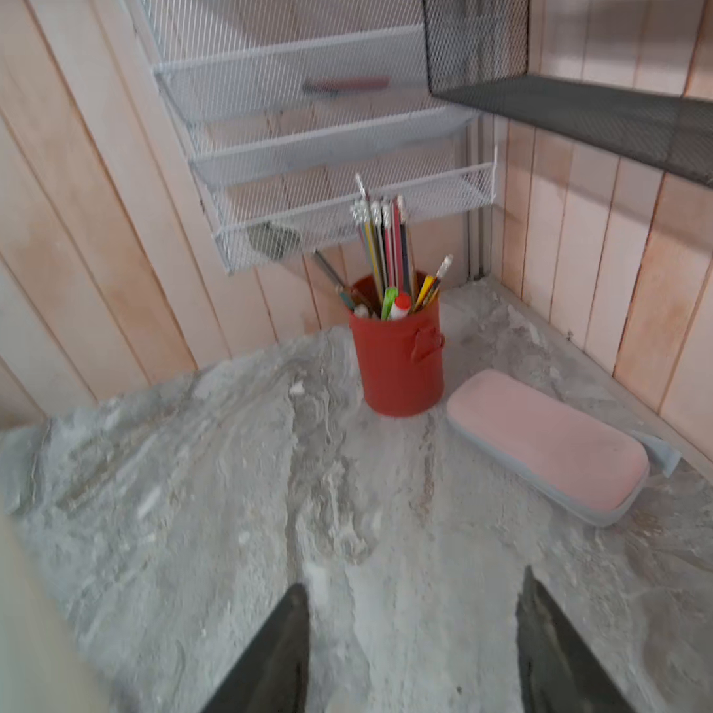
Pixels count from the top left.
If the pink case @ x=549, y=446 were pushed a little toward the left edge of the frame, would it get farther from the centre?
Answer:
no
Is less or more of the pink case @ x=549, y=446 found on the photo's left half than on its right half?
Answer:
less
